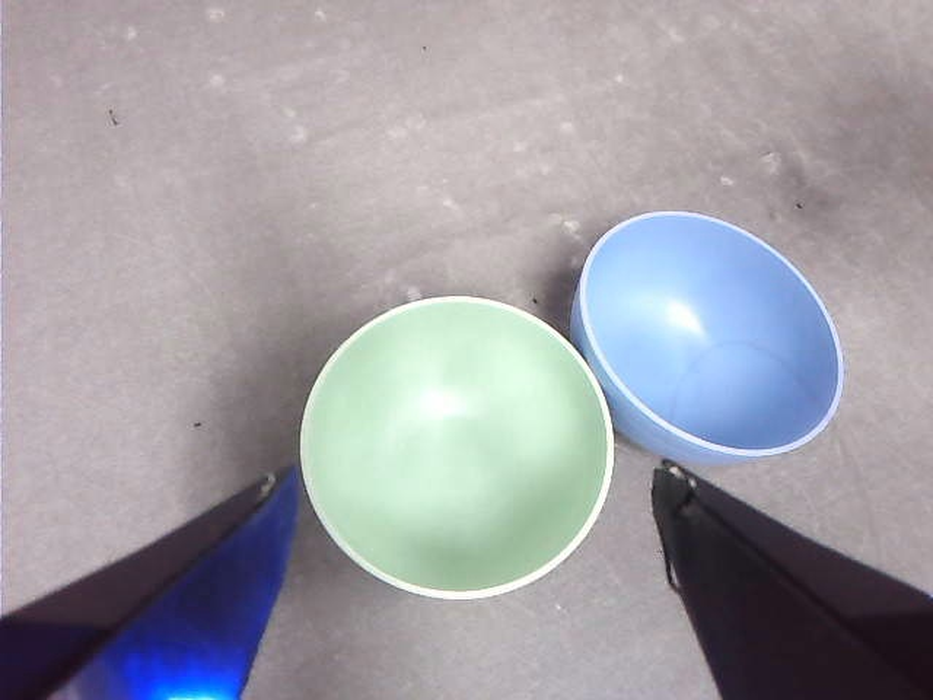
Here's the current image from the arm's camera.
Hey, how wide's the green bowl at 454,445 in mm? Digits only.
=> 150
